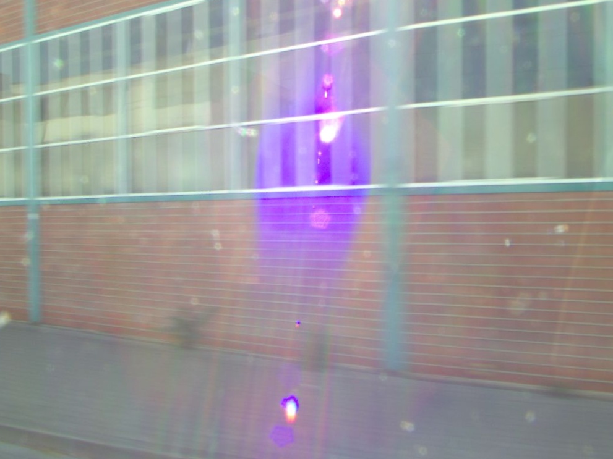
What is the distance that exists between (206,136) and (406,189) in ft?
7.59

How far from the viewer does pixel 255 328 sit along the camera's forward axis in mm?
6022

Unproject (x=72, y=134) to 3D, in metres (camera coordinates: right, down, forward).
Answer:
(-3.31, -1.29, 8.58)

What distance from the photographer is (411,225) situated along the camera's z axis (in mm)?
5138

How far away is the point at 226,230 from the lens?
618cm

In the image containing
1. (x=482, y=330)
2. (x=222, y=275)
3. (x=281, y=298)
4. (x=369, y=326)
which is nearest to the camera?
(x=482, y=330)

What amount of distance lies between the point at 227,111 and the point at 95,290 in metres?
2.58

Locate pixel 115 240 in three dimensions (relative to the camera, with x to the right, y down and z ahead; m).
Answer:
(-2.23, 0.12, 7.06)

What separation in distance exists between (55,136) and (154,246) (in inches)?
125

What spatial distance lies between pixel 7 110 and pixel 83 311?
3843 mm

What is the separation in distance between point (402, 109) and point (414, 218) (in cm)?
90

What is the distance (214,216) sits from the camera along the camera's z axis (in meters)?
6.25

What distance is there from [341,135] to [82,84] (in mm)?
3336

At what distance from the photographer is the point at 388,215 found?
5247mm

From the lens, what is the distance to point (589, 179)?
4.55 metres

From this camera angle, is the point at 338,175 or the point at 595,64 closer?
the point at 595,64

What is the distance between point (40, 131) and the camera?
7775mm

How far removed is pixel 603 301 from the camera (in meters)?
4.54

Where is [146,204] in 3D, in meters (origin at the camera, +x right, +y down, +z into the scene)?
(-1.79, -0.27, 6.77)

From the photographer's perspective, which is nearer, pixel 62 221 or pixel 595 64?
pixel 595 64

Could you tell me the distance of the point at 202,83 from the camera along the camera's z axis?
6.28 metres

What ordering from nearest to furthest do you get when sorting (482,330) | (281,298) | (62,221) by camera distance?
(482,330) → (281,298) → (62,221)

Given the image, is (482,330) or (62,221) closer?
(482,330)
